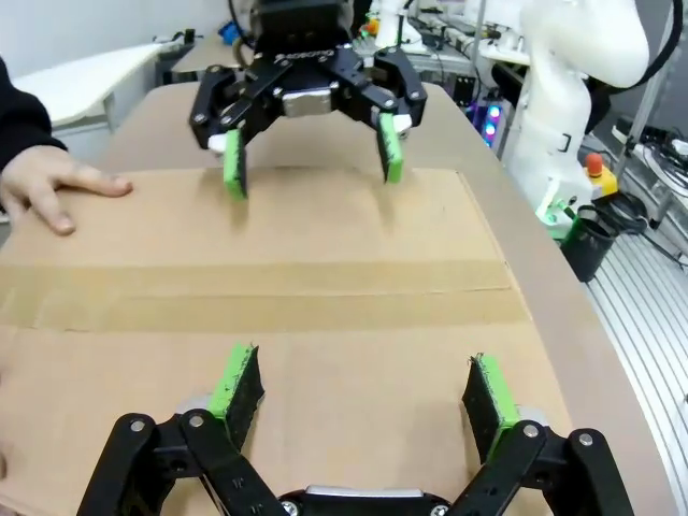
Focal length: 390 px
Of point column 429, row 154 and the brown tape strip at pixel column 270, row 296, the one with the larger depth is point column 429, row 154.
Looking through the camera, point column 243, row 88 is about 24.8 centimeters away.
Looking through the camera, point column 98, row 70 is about 85.0 centimeters away.
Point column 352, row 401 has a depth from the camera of 15.2 centimeters.
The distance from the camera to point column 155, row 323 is 17.7 centimeters.
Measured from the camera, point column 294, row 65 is 23.7 centimeters away.
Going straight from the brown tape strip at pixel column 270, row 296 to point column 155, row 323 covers 6.1 centimeters.
